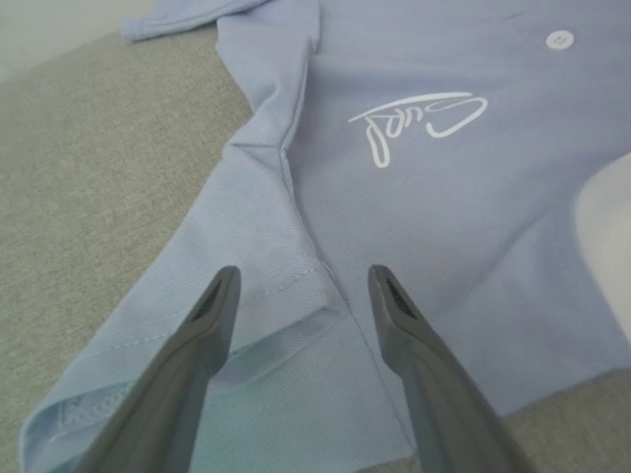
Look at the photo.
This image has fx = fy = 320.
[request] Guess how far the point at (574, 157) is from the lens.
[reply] The camera is separated from the point at (574, 157) by 5.2 in.
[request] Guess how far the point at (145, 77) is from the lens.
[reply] The camera is separated from the point at (145, 77) by 8.2 in.
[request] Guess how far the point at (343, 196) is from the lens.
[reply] The camera is separated from the point at (343, 196) by 5.4 in.
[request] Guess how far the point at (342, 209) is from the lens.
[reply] The camera is separated from the point at (342, 209) by 5.3 in.
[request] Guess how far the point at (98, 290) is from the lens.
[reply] The camera is separated from the point at (98, 290) by 5.3 in.
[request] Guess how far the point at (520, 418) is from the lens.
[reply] The camera is separated from the point at (520, 418) by 4.4 in.
